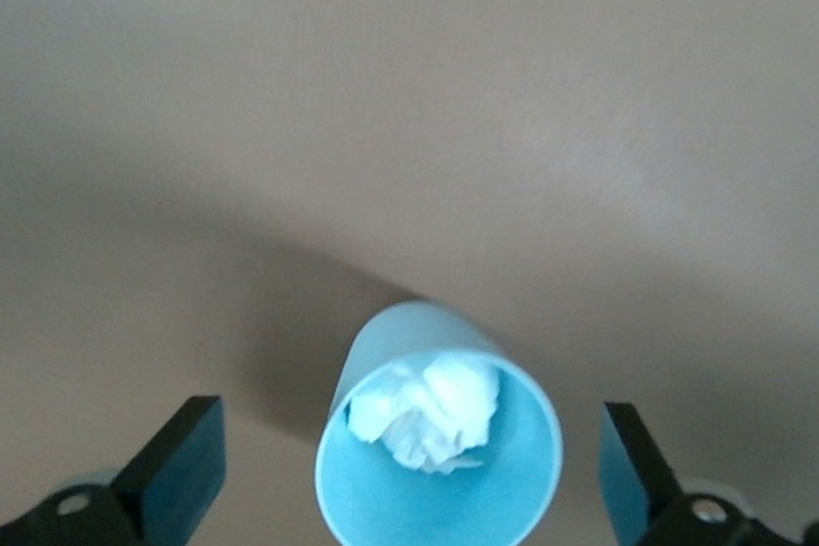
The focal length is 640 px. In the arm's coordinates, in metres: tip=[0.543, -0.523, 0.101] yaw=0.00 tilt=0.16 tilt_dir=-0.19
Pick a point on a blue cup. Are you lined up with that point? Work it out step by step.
Blue cup: at (412, 525)
Going straight down, the gripper lands at: (395, 348)
Gap right in the image: about 0.002 m
Gap up in the image: about -0.056 m
Image right, in the arm's axes = (cos(yaw), sin(yaw)) = (cos(0.00), sin(0.00)) = (1.000, 0.000)
Image up, in the arm's axes = (-sin(yaw), cos(yaw)) = (0.000, 1.000)
Move = gap right * image right + gap up * image up = 0.002 * (1.000, 0.000) + (-0.056) * (0.000, 1.000) = (0.002, -0.056) m
Goal = tip + move = (0.543, -0.523) + (0.002, -0.056) = (0.545, -0.579) m
Length of the move = sqrt(0.002^2 + (-0.056)^2) = 0.056 m
Lined up (within 0.02 m)? 0.056 >= 0.02, so no
